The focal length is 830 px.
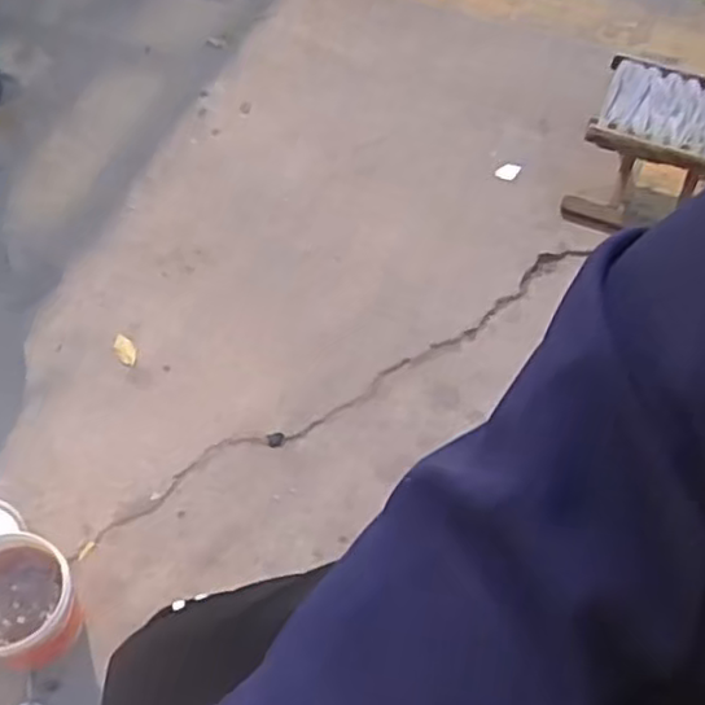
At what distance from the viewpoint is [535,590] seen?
0.221 m

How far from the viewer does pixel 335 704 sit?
23.1 cm

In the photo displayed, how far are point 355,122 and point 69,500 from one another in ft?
2.494

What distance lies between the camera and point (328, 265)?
49.16 inches

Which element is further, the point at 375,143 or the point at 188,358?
the point at 375,143

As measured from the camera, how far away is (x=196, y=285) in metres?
1.200

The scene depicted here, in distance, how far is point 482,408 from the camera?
1.115m

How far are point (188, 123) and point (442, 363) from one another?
59.3cm

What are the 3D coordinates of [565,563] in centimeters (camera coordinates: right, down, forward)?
(5.6, 5.6, 21.9)

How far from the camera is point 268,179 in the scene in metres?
1.314

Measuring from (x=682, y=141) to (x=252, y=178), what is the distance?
634 mm

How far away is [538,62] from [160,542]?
1101 millimetres

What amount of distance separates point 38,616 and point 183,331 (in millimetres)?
449

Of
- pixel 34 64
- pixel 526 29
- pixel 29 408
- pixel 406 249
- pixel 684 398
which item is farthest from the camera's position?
pixel 526 29

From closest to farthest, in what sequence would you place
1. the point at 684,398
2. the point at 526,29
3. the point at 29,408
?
1. the point at 684,398
2. the point at 29,408
3. the point at 526,29

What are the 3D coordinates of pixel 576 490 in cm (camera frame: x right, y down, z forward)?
(5.9, 3.7, 22.1)

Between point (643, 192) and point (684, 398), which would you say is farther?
point (643, 192)

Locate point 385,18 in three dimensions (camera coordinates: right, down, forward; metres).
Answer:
(0.061, -0.620, 1.575)

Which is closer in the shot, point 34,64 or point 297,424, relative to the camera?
point 297,424

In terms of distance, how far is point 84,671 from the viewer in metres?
0.887

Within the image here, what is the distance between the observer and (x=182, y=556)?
3.195 ft

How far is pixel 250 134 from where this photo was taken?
135.7 centimetres

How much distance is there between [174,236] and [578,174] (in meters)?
0.650
